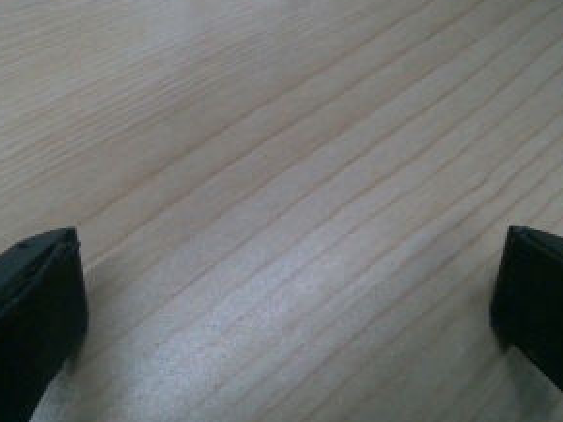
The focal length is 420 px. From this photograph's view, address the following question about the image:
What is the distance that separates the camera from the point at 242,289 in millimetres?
103

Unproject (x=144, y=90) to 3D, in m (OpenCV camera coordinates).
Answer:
(-0.043, -0.038, 0.128)

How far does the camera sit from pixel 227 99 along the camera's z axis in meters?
0.13

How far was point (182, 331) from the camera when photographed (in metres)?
0.10

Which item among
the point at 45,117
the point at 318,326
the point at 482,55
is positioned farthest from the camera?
the point at 482,55

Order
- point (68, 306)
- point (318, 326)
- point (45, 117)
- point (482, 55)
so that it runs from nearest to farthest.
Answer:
point (68, 306) < point (318, 326) < point (45, 117) < point (482, 55)

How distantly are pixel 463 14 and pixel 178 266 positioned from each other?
131 millimetres

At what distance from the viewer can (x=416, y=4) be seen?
153 mm

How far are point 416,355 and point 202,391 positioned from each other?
0.164ft

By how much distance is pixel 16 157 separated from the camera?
0.11 metres

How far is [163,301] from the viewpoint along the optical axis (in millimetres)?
100

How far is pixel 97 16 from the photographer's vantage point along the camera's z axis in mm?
141

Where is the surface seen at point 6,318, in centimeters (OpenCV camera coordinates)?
(-4.0, 1.6, 5.7)

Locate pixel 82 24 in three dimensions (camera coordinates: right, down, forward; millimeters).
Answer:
(-69, -64, 139)

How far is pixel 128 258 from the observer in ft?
0.34

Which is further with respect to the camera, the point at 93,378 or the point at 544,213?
the point at 544,213

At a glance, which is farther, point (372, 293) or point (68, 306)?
point (372, 293)

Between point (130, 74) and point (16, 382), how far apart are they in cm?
9.9

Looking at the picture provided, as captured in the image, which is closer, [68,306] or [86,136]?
[68,306]

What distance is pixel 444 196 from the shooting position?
11.9cm

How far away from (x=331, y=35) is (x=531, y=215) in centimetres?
8.2

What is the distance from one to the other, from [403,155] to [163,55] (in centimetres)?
8.2

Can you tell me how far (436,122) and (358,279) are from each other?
56 mm
